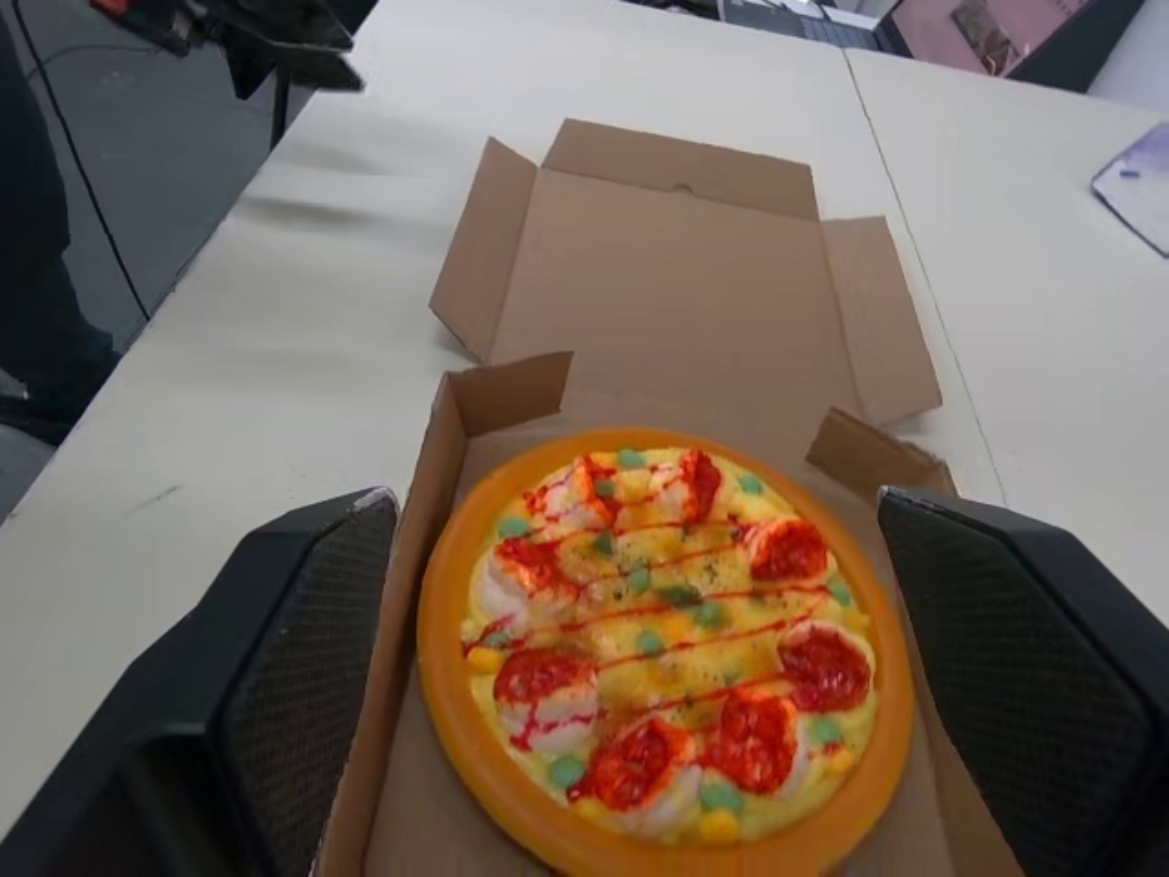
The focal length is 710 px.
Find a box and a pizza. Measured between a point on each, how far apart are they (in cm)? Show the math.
Box: pixel (724, 315), depth ≈ 37.3 cm
Pizza: pixel (671, 658), depth ≈ 23.2 cm
Difference in the image plane ≈ 14.3 cm
Depth difference = 37.3 − 23.2 = 14.1 cm
Distance = √(difference in the image plane² + depth difference²) = √(14.3² + 14.1²) = 20.1 cm
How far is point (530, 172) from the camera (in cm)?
42.1
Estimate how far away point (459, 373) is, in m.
0.277
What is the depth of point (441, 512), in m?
0.264
